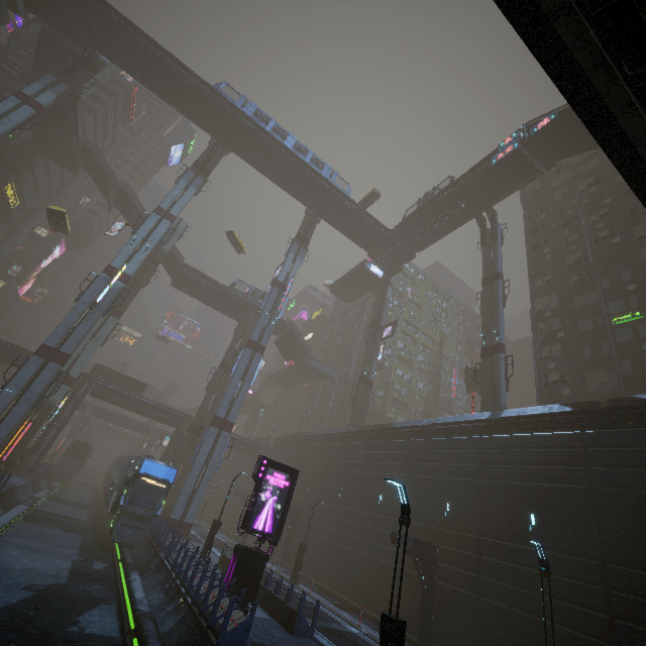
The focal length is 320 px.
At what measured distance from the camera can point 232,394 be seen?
3366 centimetres

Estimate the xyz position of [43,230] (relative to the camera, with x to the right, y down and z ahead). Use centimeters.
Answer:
(-5913, -1957, 6844)

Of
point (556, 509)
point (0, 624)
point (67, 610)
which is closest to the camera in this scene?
point (0, 624)

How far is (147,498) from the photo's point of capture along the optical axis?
23.6 meters

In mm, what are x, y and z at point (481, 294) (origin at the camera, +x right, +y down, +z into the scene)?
(17427, -3153, 35406)

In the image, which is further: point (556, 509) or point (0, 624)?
point (556, 509)

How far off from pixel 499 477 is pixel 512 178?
105 feet

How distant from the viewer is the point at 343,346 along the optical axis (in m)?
70.1

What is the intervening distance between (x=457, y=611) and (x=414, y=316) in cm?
5849

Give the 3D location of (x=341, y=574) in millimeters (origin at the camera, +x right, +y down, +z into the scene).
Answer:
(1528, 20613, 26438)

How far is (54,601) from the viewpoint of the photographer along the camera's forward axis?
40.6 ft

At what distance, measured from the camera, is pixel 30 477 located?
114 feet

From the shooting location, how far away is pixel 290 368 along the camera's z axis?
6147 centimetres

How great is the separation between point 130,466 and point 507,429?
117ft

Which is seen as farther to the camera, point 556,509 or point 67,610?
point 556,509

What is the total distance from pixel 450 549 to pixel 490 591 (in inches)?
117

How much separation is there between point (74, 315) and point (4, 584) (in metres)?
21.5

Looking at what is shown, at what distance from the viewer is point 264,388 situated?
70.6 metres

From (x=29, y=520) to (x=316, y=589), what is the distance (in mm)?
21023

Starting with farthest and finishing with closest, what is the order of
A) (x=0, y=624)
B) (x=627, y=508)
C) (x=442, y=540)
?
(x=442, y=540), (x=627, y=508), (x=0, y=624)

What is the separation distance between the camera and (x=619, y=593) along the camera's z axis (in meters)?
13.7

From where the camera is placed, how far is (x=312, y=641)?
13.2 m

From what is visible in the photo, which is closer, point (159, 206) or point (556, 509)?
point (556, 509)
